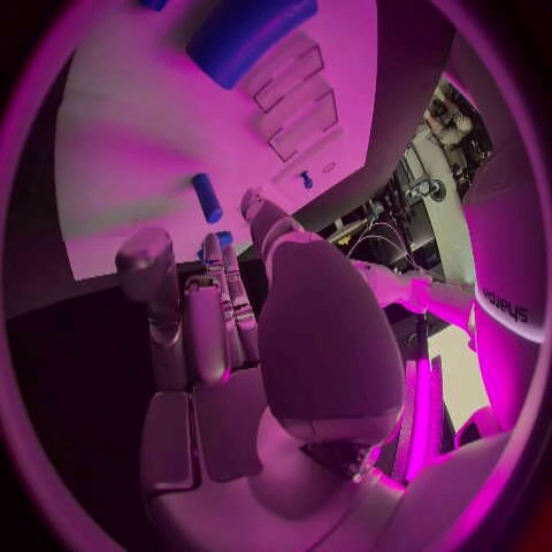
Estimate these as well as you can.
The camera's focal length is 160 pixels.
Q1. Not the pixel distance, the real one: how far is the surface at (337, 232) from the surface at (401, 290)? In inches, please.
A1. 49.5 in

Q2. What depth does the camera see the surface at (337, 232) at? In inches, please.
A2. 61.0 in

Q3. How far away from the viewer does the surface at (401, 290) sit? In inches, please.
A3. 15.3 in

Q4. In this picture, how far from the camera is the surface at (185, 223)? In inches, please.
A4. 7.6 in

